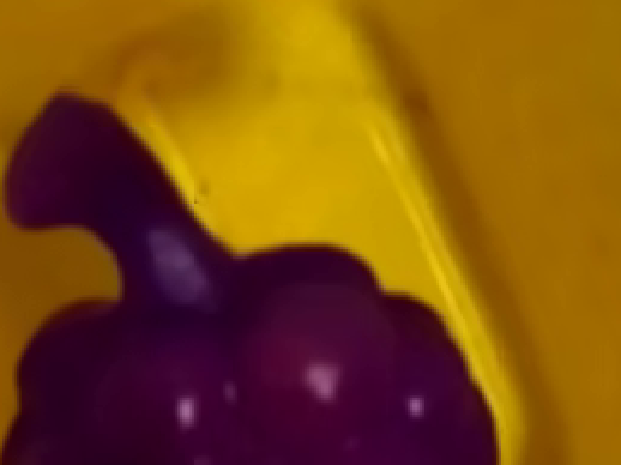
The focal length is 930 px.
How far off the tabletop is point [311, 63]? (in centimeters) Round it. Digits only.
0
